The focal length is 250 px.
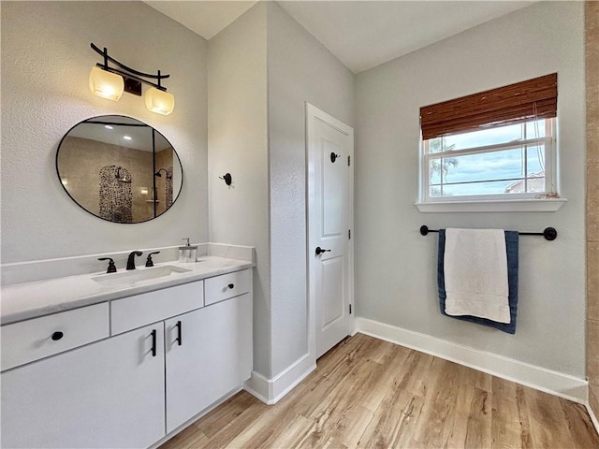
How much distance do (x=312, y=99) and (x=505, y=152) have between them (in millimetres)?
1522

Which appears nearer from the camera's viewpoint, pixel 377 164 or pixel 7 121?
pixel 7 121

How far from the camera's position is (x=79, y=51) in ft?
4.76

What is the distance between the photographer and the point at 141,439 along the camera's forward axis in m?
1.19

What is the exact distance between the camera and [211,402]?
149 cm

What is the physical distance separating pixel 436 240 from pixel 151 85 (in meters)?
2.48

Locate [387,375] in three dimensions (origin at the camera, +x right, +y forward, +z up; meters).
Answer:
(0.67, 1.91, -1.15)

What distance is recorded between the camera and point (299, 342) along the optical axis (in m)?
1.89

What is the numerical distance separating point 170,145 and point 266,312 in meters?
1.38

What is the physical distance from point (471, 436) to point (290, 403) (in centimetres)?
104

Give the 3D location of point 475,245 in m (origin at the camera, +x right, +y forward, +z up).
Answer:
(1.34, 1.91, -0.16)

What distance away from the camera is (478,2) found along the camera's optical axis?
5.64ft

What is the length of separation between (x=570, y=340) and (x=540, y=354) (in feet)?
0.67

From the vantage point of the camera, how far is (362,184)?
2.55 metres

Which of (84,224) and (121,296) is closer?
(121,296)

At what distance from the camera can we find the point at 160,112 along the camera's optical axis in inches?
67.7

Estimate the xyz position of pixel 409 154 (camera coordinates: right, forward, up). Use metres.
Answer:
(0.99, 2.26, 0.63)

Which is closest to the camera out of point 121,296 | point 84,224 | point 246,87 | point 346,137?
point 121,296

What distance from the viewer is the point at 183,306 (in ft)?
4.44

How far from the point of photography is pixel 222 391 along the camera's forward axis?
1.54m

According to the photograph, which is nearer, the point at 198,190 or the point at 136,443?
the point at 136,443

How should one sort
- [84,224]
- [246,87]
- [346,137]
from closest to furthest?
[84,224] → [246,87] → [346,137]

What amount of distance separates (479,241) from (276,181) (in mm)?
1584
